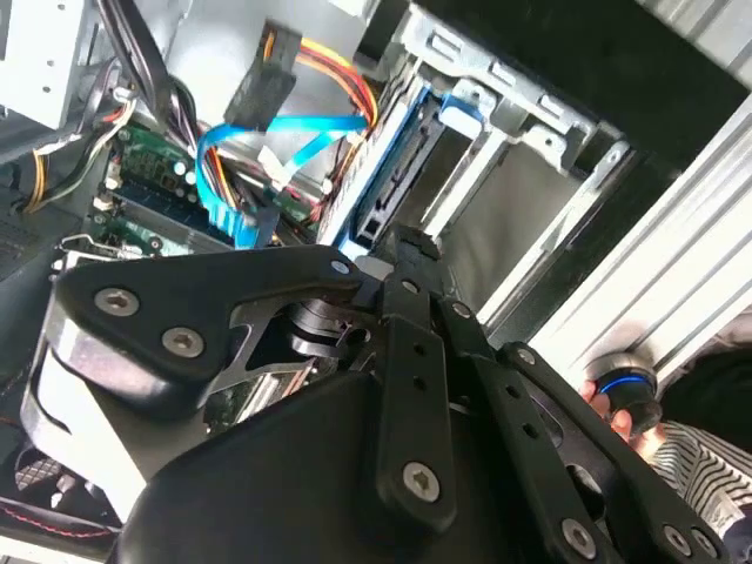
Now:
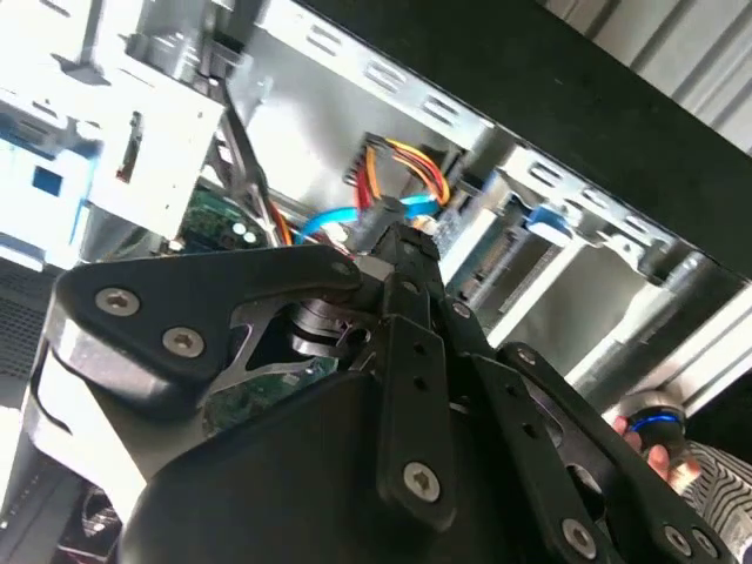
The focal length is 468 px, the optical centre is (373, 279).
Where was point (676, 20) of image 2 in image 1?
out of view
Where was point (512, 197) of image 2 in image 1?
[427, 93]
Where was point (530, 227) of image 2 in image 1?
[443, 119]
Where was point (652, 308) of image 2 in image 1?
[580, 210]
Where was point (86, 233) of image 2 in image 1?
out of view
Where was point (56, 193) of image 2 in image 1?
out of view
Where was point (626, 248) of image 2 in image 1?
[548, 143]
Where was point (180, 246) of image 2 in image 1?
[116, 184]
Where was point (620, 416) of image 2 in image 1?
[589, 380]
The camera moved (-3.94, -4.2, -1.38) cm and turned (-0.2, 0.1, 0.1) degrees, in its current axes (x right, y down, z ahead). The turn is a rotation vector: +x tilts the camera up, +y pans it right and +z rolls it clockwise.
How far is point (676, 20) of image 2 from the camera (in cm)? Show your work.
Match in image 1: out of view, so can't triangulate
Depth by eye ≈ 29.8 cm
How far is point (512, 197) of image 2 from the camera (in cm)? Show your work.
Match in image 1: (427, 93)
Lens distortion: small
Without the rotation = (427, 93) rotated by (0.2, -0.1, -0.1) degrees = (426, 91)
Disparity in y = 91 − 197 = -106 px
Pixels from centre = 91 − 279 = -188 px
Depth = (focal length × move down − pixels from centre × move ahead) / disparity = (468 × (-4.2) − (-188) × (-1.38)) / (-106) = (-1965.6 − 259.44) / (-106) = -2225.04 / (-106) = 21.0 cm
